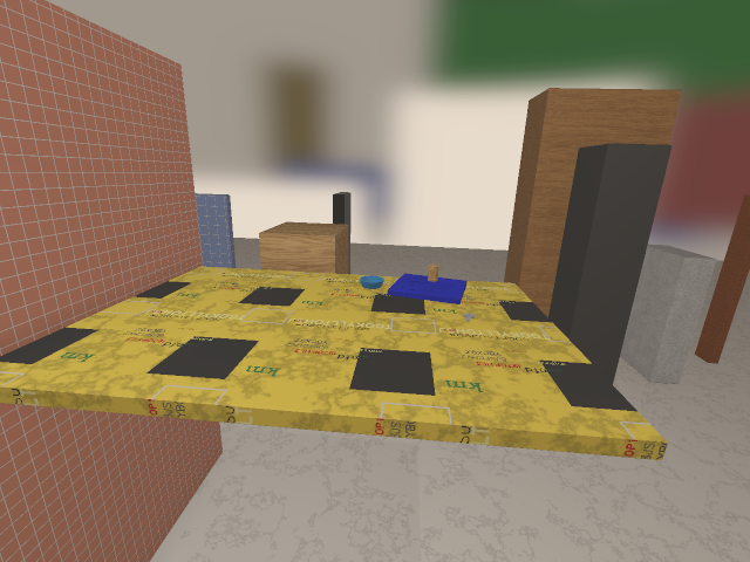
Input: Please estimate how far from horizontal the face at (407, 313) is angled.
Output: About 0°.
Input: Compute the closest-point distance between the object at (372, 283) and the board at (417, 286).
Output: About 0.028 metres.
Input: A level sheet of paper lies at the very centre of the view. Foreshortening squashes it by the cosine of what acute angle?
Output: About 73°.
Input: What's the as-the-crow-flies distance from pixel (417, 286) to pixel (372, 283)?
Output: About 0.121 metres.
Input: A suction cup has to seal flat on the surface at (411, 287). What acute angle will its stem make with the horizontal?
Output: About 89°.
